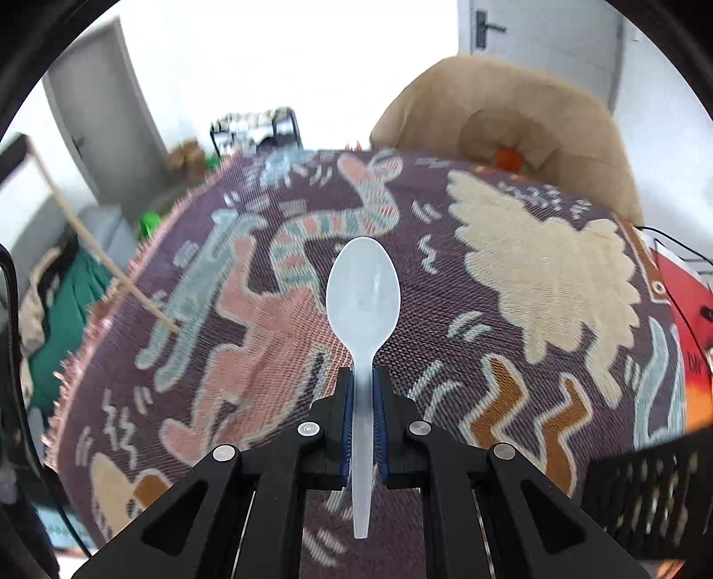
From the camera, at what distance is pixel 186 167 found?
186.5 centimetres

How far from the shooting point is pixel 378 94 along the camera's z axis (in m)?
1.221

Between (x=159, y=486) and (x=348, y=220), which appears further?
(x=348, y=220)

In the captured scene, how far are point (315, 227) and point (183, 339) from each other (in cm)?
17.3

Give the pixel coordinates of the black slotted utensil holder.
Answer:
[646, 495]

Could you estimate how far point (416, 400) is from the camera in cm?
17.3

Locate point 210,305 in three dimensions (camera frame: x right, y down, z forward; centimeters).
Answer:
(-14.3, -0.1, 23.3)

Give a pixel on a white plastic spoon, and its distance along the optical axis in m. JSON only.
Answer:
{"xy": [363, 294], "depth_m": 0.124}

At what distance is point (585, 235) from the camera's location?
24.2 centimetres

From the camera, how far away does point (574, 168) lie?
1.088 ft

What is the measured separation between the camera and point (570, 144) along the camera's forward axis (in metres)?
0.322

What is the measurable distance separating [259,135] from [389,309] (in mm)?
1990

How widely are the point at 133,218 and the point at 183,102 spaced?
1.131 metres

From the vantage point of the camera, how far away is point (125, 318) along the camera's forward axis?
23.8 cm

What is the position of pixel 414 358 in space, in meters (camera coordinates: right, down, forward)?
(0.038, 0.037, 0.190)

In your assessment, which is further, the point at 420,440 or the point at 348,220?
the point at 348,220

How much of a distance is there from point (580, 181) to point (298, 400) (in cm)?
53.8

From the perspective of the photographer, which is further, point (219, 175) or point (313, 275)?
point (219, 175)

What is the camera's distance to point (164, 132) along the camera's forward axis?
1.651 meters

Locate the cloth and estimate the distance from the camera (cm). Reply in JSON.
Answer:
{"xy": [513, 285], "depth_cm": 21.5}
